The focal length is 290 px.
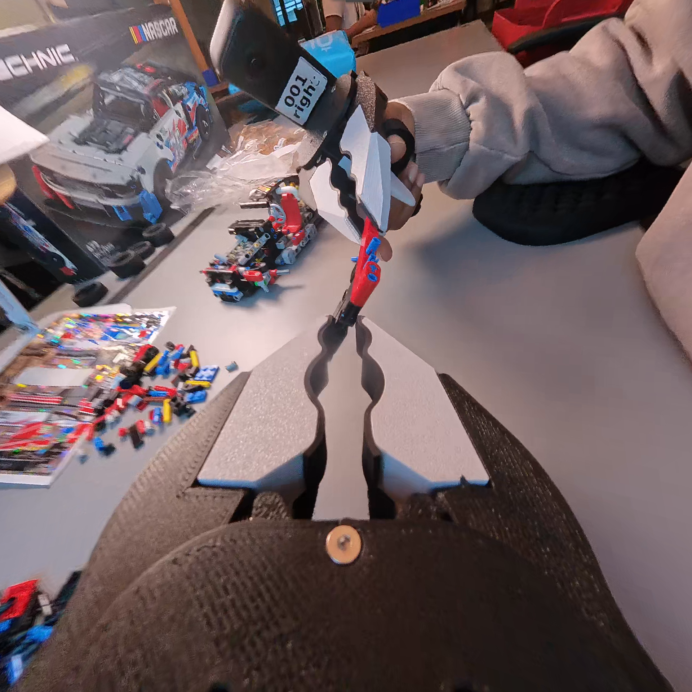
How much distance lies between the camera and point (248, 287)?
0.324 meters

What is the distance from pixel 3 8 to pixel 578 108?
699 mm

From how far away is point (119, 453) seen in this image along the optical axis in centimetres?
22.8

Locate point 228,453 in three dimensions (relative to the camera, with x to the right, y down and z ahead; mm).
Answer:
(-28, 26, 70)

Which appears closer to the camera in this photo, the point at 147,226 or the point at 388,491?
the point at 388,491

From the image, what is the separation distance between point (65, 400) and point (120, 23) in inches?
21.68

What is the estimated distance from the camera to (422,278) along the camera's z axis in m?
0.283

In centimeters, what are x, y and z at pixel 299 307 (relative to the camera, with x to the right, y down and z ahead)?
(-4.8, -4.0, 29.9)

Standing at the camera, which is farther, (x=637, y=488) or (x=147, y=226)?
(x=147, y=226)

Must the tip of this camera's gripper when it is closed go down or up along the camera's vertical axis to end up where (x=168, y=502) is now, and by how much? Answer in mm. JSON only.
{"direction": "down", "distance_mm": 47}

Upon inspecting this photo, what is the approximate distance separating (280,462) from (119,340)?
35.7 centimetres

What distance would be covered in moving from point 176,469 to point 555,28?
1069 mm

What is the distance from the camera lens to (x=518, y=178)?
30.0 cm

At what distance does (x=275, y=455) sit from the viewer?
0.227 feet

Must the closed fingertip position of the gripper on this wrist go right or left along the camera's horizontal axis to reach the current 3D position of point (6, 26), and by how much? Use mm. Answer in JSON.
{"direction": "left", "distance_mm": 433}

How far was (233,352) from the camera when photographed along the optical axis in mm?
276

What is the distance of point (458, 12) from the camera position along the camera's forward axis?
1.934m

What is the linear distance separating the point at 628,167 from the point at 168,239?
613 millimetres

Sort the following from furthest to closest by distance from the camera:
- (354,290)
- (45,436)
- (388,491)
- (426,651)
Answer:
(45,436)
(354,290)
(388,491)
(426,651)

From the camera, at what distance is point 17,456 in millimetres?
244

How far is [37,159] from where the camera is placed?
0.380 metres

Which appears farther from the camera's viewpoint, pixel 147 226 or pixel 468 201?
pixel 147 226

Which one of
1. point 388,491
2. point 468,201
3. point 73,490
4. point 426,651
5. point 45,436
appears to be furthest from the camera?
point 468,201

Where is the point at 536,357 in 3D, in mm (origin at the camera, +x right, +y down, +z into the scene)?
(132, 8, 201)

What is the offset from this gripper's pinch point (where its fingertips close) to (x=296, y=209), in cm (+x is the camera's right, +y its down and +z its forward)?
(-6.2, -15.5, 20.8)

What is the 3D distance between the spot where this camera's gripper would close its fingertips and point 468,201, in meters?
0.299

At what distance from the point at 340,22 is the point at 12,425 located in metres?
3.179
